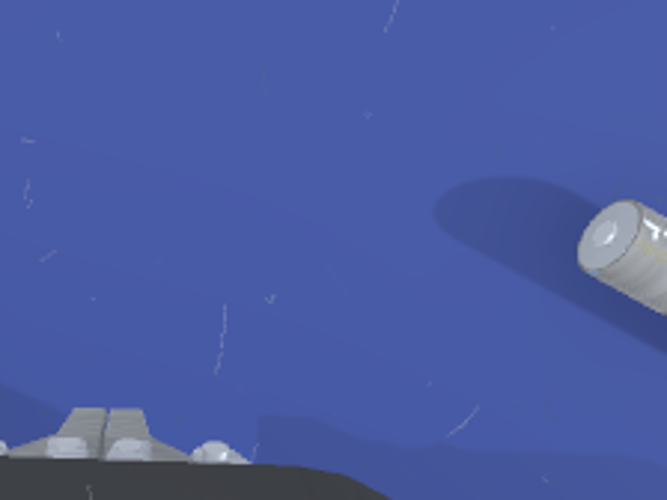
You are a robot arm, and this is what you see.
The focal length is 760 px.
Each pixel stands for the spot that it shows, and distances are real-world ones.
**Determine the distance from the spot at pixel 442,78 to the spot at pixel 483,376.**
8.1 cm

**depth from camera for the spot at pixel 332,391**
21.6 cm

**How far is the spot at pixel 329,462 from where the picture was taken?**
22.1 cm

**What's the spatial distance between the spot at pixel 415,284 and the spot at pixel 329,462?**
5.6 cm

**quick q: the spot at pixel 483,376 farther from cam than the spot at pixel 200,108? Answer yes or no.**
Yes

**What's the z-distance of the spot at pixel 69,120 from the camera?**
18.6 cm

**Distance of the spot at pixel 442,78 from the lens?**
20.2 cm

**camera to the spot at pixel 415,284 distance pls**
21.3 cm

